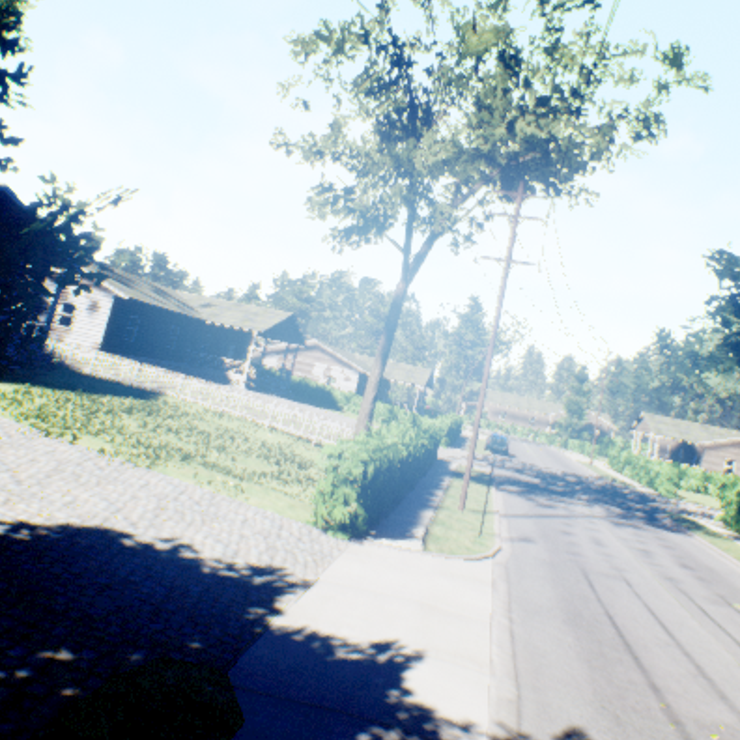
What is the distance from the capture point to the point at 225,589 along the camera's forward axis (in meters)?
10.2

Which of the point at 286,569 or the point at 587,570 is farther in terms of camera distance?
the point at 587,570

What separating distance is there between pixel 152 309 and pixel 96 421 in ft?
72.3

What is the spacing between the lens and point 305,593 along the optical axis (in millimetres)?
10946

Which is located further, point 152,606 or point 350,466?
point 350,466

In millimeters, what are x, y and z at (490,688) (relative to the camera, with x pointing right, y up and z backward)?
(1684, -4262, -8623)

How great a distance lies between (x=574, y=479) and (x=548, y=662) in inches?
1353

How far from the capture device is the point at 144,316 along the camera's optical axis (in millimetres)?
39930

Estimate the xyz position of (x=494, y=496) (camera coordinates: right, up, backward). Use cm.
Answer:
(538, -522, -2590)

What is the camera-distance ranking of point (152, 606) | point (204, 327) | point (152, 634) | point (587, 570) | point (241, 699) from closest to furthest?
point (241, 699)
point (152, 634)
point (152, 606)
point (587, 570)
point (204, 327)

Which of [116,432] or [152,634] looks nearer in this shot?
[152,634]

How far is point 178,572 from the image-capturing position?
10332 millimetres

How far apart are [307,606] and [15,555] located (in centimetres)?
431

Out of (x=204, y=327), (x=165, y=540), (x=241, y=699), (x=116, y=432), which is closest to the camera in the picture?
(x=241, y=699)

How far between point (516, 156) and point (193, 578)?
2418 cm

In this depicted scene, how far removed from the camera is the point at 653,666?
10565 millimetres

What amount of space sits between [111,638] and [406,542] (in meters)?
8.43

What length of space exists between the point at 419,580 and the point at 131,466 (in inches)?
307

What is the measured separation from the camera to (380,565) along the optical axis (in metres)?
13.2

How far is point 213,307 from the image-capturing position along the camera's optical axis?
48908 millimetres

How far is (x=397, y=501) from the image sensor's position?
19.8m

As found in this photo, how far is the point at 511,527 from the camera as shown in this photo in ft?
66.8

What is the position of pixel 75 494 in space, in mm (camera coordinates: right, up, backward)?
(-5671, -2324, -12603)
